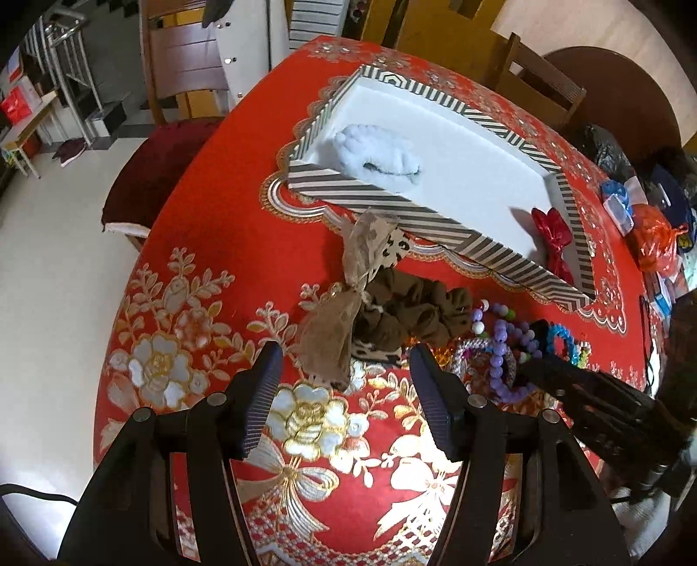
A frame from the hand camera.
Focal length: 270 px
The spot at pixel (x=380, y=478) appears at a camera distance of 141 millimetres.
Of the spot at pixel (x=379, y=392) and the spot at pixel (x=478, y=416), the more distant from the viewpoint is the spot at pixel (x=379, y=392).
Comparing the spot at pixel (x=504, y=149) and the spot at pixel (x=215, y=358), the more distant object is the spot at pixel (x=504, y=149).
The spot at pixel (x=230, y=70) appears at a camera distance of 525 millimetres.
The estimated depth of the spot at pixel (x=346, y=178) from the camera is 174 millimetres.
